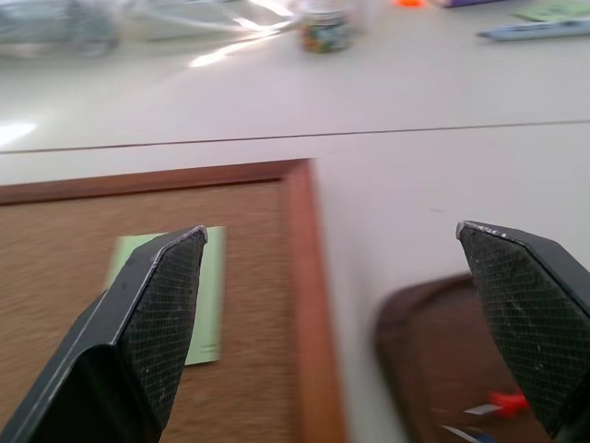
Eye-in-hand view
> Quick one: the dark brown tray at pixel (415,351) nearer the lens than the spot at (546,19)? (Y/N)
Y.
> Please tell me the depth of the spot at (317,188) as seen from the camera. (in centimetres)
The camera is 22.3cm from the spot at (317,188).
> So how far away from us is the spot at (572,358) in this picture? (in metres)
Approximately 0.062m.
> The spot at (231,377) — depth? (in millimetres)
Around 141mm.
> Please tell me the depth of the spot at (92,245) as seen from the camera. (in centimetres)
Its depth is about 19.6cm.
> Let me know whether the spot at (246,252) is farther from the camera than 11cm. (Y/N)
Y.
